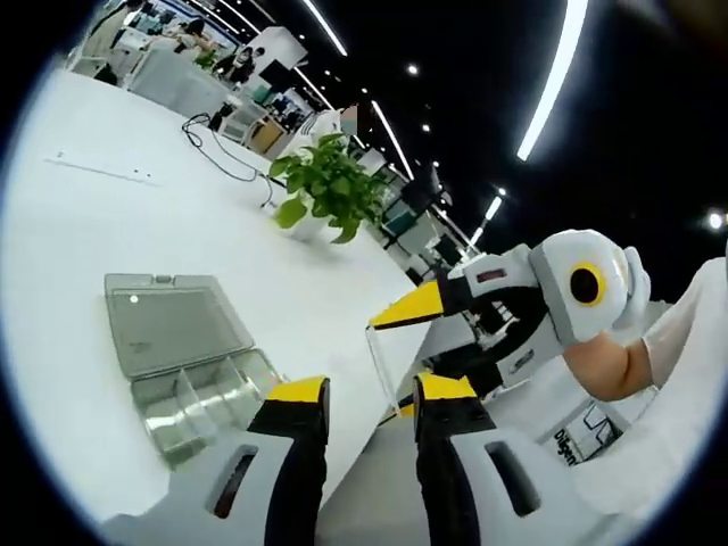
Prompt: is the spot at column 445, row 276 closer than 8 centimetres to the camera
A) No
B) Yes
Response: A

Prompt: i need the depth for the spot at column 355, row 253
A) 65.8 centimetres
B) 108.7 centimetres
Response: B

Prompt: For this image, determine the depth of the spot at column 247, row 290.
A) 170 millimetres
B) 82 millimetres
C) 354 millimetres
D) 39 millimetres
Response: C

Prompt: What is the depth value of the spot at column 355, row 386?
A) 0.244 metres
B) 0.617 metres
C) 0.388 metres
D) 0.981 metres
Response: C

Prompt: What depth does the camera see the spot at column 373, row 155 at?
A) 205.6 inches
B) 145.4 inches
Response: A

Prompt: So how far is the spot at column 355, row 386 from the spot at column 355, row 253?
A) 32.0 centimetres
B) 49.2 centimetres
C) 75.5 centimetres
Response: C

